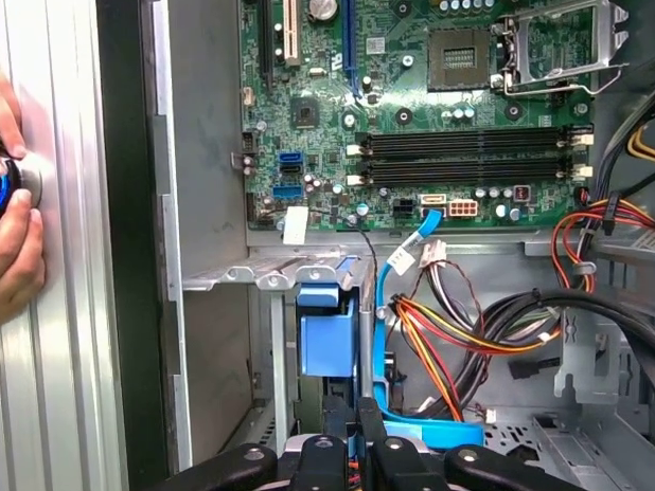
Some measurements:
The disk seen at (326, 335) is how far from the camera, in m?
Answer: approximately 0.177 m
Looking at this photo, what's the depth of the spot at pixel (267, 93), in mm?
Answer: approximately 313 mm
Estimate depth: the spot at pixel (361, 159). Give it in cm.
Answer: approximately 30.7 cm
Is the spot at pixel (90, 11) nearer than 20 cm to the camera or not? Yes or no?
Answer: no
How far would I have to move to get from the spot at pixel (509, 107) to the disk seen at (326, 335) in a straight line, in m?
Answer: approximately 0.218 m
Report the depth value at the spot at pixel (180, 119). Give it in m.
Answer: approximately 0.234 m
